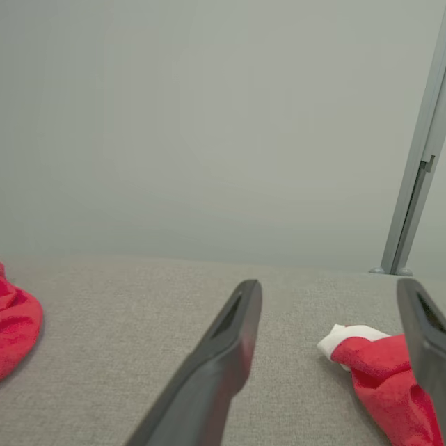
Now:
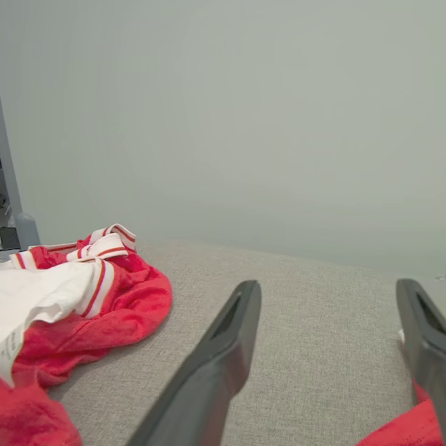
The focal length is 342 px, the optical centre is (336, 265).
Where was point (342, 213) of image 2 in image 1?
[267, 210]
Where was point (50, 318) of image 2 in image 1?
out of view
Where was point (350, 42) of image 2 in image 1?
[258, 26]
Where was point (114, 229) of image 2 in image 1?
out of view
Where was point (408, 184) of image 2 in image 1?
[334, 176]
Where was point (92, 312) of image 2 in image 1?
out of view
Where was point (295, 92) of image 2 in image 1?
[202, 81]
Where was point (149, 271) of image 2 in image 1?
[15, 295]
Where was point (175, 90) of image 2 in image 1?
[61, 81]
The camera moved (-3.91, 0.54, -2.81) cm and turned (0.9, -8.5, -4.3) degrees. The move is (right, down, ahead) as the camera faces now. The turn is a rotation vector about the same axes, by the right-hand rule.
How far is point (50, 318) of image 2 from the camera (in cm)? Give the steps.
Match in image 1: out of view, so can't triangulate
Estimated depth ~ 20.6 cm
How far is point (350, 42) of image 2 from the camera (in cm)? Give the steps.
Match in image 1: (258, 26)
Lens distortion: too large to triangulate
Estimated depth ~ 57.4 cm
